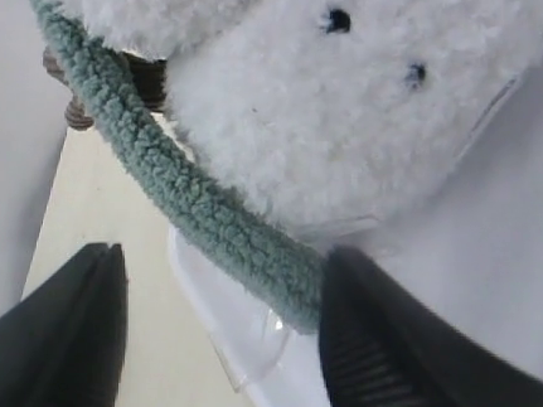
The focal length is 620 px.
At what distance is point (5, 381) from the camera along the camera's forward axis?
68 millimetres

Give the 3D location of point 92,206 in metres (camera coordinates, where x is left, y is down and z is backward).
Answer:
(0.114, 0.002, -0.390)

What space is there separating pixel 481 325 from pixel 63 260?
0.264 m

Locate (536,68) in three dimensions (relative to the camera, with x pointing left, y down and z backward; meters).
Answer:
(-0.097, -0.050, -0.236)

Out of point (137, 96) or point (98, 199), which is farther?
point (98, 199)

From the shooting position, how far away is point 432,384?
2.88 inches

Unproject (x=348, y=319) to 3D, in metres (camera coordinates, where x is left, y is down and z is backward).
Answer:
(-0.012, 0.018, -0.103)

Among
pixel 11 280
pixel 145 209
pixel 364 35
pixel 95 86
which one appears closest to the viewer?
pixel 364 35

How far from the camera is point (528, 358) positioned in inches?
8.50

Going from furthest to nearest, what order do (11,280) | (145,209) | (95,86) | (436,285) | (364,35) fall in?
(11,280) > (145,209) > (436,285) > (95,86) > (364,35)

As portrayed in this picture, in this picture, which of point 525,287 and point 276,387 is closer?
point 525,287

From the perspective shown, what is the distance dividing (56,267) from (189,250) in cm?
12.0

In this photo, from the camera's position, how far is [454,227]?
0.792 feet

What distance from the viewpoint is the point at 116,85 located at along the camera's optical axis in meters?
0.202

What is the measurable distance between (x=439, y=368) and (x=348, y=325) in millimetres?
27

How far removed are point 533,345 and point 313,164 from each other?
0.095 m

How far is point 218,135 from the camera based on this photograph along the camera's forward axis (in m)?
0.200

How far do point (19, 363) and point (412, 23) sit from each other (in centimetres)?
13.8

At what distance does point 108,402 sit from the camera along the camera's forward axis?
4.44 inches

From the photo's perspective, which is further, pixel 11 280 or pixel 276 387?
pixel 11 280

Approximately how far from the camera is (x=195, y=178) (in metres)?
0.206

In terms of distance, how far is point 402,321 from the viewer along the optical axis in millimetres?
90

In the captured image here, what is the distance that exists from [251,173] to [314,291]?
53 millimetres
